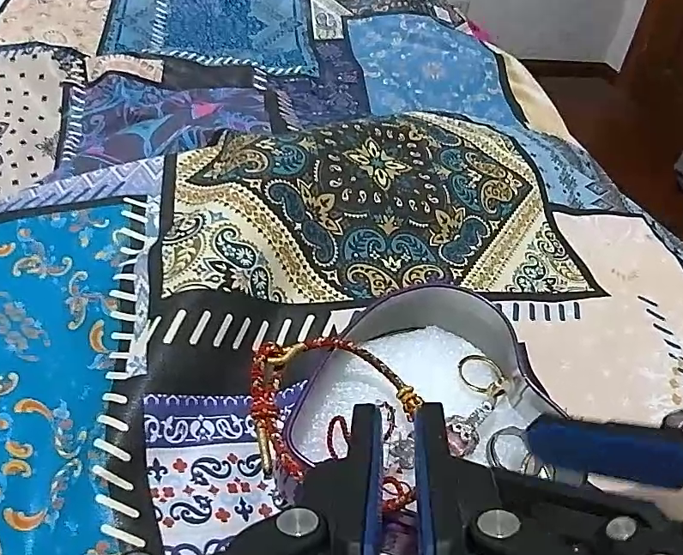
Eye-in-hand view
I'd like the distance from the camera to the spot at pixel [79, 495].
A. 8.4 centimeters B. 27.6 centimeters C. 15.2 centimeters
C
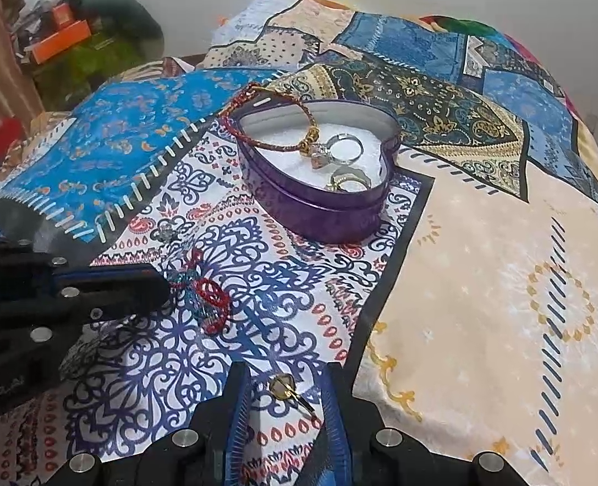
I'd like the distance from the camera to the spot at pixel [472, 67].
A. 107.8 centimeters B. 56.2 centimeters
B
